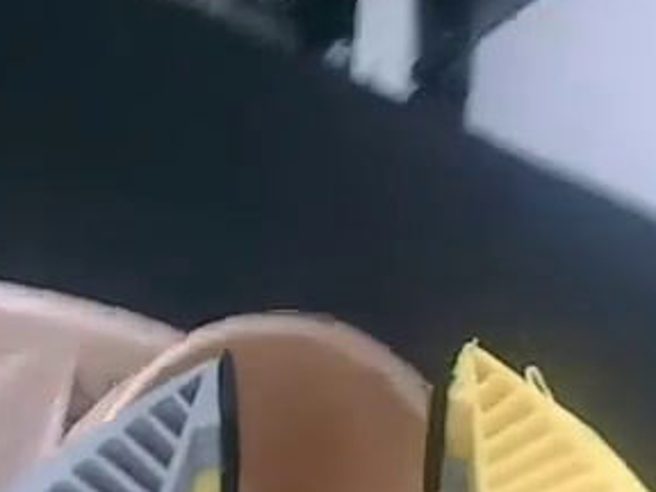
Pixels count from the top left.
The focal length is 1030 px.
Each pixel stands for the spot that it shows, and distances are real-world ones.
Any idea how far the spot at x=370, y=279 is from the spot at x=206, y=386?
0.331m.
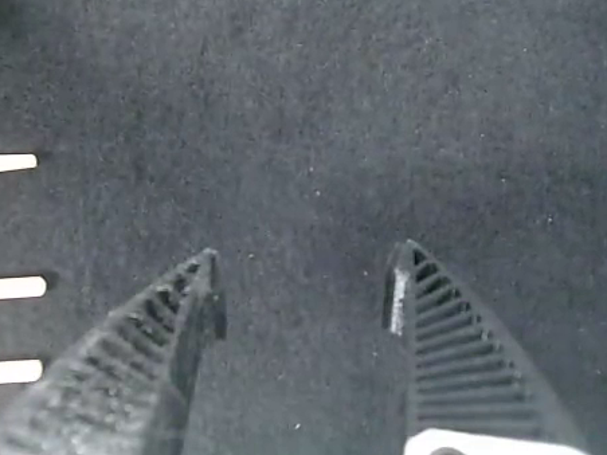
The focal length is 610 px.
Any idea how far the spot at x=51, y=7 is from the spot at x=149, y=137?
0.051m.
